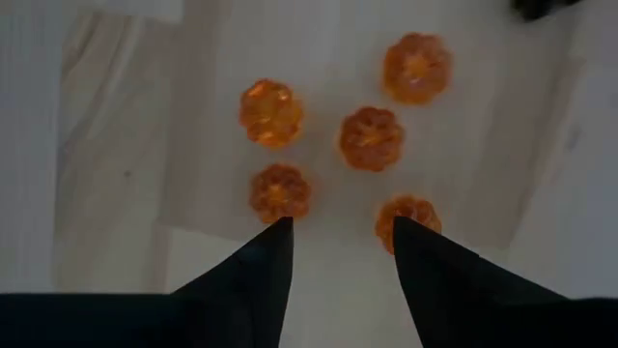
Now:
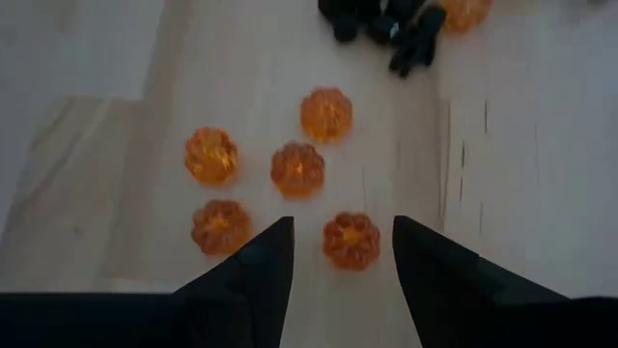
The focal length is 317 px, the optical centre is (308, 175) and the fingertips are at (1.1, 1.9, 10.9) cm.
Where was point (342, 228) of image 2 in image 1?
[401, 214]
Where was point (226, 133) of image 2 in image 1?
[288, 88]
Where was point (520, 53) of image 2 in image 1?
out of view
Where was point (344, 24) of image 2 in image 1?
out of view
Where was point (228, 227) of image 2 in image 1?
[287, 198]
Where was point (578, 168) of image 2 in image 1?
out of view
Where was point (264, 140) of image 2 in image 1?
[333, 96]
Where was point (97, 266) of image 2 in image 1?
[155, 216]
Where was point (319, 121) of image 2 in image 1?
[405, 82]
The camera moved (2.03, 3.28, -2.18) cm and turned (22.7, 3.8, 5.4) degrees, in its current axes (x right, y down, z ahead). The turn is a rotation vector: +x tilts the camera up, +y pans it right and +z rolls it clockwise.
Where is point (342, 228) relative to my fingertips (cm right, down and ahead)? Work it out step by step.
Same point in image 1: (401, 214)
Lens distortion: small
Without the rotation = (401, 214) rotated by (-22.7, -3.8, -5.4) degrees = (399, 344)
Disparity in y = 344 − 228 = 116 px
Pixels from centre = 344 − 175 = 169 px
Depth = (focal length × move down − pixels from centre × move ahead) ÷ disparity = (317 × 3.28 − 169 × (-2.18)) ÷ 116 = (1039.76 − (-368.42)) ÷ 116 = 1408.18 ÷ 116 = 12.1 cm
Right of the camera = (x − centre x) × depth ÷ focal length = (342 − 308) × 12.1 ÷ 317 = 1.3 cm
Down from the camera = (y − centre y) × depth ÷ focal length = (228 − 175) × 12.1 ÷ 317 = 2.0 cm
From the fingertips = (right, down, depth) − fingertips = (1.3, 2.0, 12.1) − (1.1, 1.9, 10.9) = (0.2, 0.1, 1.2) cm
Would closing now pinch that exact spot? maybe
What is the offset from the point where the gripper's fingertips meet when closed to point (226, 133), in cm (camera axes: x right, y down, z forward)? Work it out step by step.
Same point in image 1: (288, 88)
Lens distortion: small
Without the rotation = (288, 88) rotated by (-22.7, -3.8, -5.4) degrees = (265, 219)
Disparity in y = 219 − 133 = 86 px
Pixels from centre = 219 − 175 = 44 px
Depth = (focal length × move down − pixels from centre × move ahead) ÷ disparity = (317 × 3.28 − 44 × (-2.18)) ÷ 86 = (1039.76 − (-95.92)) ÷ 86 = 1135.68 ÷ 86 = 13.2 cm
Right of the camera = (x − centre x) × depth ÷ focal length = (226 − 308) × 13.2 ÷ 317 = -3.4 cm
Down from the camera = (y − centre y) × depth ÷ focal length = (133 − 175) × 13.2 ÷ 317 = -1.7 cm
From the fingertips = (right, down, depth) − fingertips = (-3.4, -1.7, 13.2) − (1.1, 1.9, 10.9) = (-4.5, -3.6, 2.3) cm
Would closing now pinch that exact spot? no
